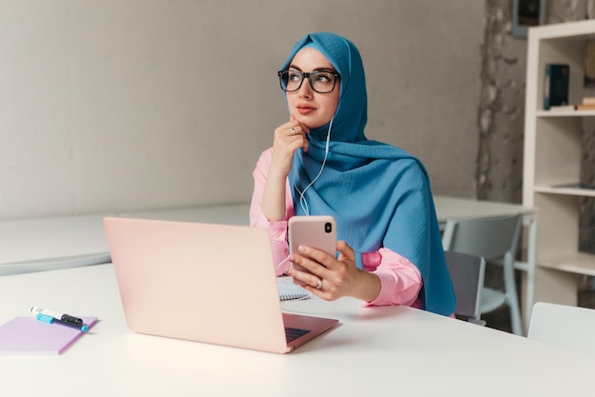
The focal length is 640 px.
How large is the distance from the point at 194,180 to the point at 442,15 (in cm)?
176

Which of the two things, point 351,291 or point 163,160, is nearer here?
point 351,291

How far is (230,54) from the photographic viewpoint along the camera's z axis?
2.84m

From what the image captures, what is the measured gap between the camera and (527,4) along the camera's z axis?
3.89 metres

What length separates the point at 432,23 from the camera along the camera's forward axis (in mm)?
3543

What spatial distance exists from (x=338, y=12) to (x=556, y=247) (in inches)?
65.8

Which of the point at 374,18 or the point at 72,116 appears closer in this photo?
the point at 72,116

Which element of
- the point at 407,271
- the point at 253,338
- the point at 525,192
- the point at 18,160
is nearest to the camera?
the point at 253,338

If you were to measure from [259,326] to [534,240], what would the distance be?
215 centimetres

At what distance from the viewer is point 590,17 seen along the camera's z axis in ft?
14.2

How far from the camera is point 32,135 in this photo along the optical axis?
7.82ft

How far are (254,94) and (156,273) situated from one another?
2005mm

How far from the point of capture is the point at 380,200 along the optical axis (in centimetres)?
146

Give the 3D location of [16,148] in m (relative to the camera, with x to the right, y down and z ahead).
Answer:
(-1.03, -0.18, 2.36)

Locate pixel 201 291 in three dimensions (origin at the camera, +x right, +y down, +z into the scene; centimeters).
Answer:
(-15, 14, 99)

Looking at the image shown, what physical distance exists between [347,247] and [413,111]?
2464mm

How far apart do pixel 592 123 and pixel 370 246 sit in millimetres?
3478

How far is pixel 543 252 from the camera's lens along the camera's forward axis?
3336 mm

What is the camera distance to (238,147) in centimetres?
291

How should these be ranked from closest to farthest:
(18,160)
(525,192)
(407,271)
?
1. (407,271)
2. (18,160)
3. (525,192)

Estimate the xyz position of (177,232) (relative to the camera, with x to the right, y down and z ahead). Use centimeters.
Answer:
(-18, 5, 97)

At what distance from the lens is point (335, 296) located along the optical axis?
3.62 feet

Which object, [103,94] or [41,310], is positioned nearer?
[41,310]
